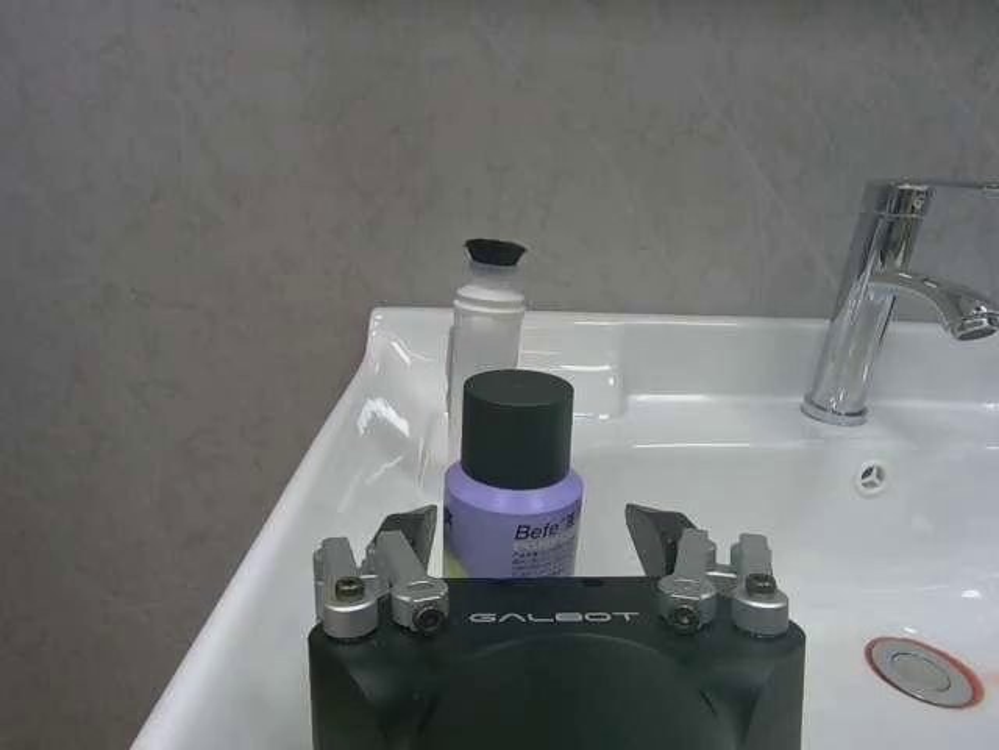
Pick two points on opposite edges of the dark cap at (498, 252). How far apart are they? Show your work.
Actual size ≈ 2.7 cm
Edge pixels: (468, 251), (519, 254)
Apparent size = √((519 − 468)² + (254 − 251)²) = 51 px
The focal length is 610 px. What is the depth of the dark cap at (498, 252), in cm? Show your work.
Depth = focal length × actual size ÷ apparent size = 610 × 2.7 ÷ 51 = 32.3 cm
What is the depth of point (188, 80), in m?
0.466
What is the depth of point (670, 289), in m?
0.532
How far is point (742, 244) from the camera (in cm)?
52.2
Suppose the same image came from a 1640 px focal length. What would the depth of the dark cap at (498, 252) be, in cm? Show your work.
Depth = focal length × actual size ÷ apparent size = 1640 × 2.7 ÷ 51 = 86.8 cm
